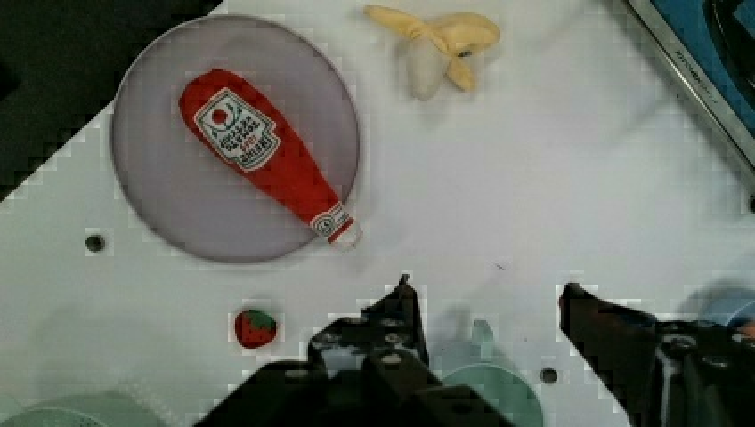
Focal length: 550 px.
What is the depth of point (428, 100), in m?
0.55
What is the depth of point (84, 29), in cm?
110.9
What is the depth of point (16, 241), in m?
0.55
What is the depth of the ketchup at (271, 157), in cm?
51.4
